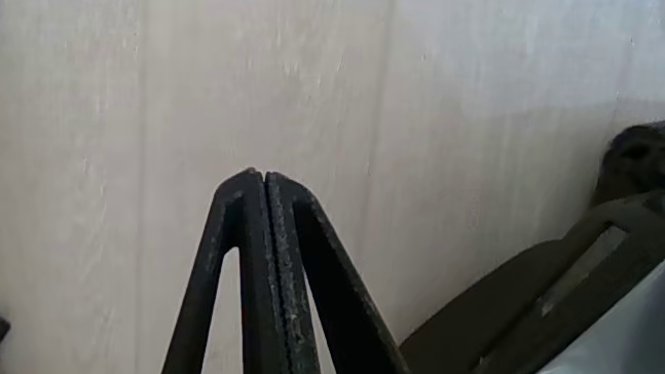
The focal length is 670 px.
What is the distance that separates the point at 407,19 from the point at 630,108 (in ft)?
0.706

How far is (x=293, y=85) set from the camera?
600mm

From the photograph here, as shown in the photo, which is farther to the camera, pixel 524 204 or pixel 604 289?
pixel 524 204

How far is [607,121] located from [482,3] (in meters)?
0.158

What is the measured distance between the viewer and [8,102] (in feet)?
1.846

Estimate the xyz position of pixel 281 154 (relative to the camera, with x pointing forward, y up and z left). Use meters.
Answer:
(0.616, 0.029, 0.049)

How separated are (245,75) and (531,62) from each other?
0.248m

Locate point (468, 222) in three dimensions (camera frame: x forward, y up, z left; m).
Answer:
(0.658, -0.034, -0.122)

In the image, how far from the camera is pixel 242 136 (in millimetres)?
605

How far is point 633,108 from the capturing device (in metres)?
0.650

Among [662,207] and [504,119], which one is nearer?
[662,207]

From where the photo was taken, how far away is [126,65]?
22.51 inches

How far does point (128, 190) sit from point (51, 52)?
0.141 metres

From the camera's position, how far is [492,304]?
492mm

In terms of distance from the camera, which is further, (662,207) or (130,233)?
(130,233)

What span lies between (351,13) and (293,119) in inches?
4.00

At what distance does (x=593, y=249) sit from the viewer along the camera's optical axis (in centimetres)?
43.1

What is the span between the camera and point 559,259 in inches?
17.79

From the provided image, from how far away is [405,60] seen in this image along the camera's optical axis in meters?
0.609

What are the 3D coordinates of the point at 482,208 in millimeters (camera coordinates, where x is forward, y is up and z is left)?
(657, -21, -134)

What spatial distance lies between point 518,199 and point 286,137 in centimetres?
22.4
